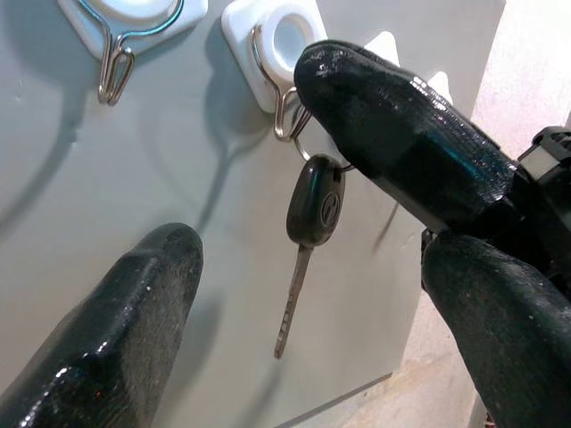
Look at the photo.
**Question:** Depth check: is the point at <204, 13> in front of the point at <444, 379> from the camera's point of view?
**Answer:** yep

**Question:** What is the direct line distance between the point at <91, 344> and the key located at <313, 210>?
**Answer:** 8.3 cm

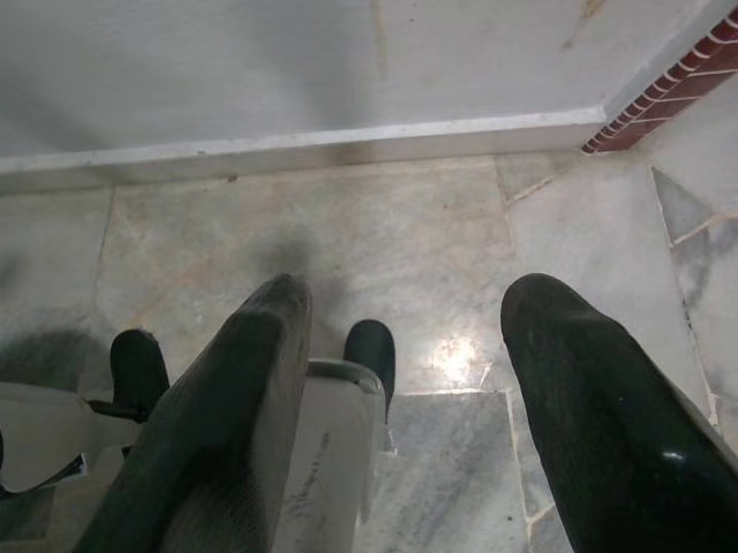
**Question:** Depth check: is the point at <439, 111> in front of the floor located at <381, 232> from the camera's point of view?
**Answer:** yep

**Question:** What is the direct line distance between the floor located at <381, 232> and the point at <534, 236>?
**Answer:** 21.2 cm

